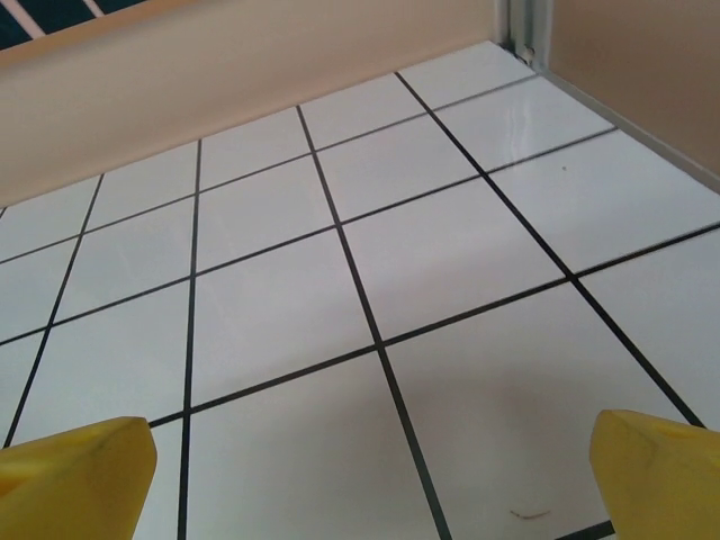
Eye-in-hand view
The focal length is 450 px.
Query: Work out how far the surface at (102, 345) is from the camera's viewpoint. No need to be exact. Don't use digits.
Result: twenty-six centimetres
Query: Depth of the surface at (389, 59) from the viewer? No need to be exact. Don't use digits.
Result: forty-five centimetres
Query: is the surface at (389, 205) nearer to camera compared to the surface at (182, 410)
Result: no
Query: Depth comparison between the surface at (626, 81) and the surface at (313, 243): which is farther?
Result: the surface at (626, 81)
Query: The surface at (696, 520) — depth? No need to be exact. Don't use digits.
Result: seven centimetres
